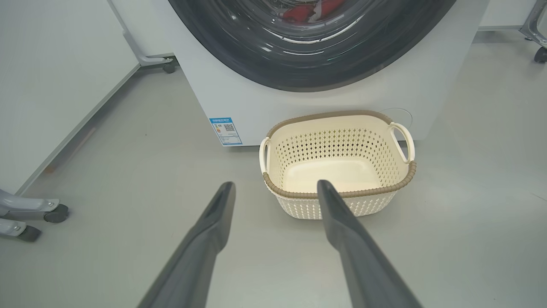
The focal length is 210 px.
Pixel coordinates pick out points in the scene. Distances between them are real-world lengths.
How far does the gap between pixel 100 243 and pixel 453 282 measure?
79.9cm

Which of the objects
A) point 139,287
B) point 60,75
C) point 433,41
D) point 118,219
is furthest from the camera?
point 60,75

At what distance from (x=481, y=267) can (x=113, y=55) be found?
147.4cm

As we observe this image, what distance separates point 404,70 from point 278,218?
1.362 feet

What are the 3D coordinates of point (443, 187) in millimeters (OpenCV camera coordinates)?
(402, 53, 483)

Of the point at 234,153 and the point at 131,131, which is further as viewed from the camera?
the point at 131,131

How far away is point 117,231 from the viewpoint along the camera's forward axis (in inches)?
21.54

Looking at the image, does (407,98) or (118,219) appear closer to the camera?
(407,98)

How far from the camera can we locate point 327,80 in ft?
1.317

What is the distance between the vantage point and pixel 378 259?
0.202 ft

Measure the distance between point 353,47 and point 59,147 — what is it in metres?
1.024

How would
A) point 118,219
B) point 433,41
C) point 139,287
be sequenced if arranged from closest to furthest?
point 433,41, point 139,287, point 118,219

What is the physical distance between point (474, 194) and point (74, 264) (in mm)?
982

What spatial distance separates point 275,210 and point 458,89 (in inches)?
29.29

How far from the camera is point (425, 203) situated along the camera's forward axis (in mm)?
466

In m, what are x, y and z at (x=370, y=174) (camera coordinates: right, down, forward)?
(0.249, 0.024, 0.531)

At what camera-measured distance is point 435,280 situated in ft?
1.222

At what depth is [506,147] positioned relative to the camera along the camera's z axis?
52.0 cm

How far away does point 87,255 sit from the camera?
512 millimetres

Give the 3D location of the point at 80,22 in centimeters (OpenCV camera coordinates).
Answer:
(-78.3, -58.2, 79.0)

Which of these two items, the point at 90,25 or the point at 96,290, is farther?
the point at 90,25

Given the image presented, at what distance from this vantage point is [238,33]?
37.3 centimetres

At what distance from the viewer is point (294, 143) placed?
1.743 feet
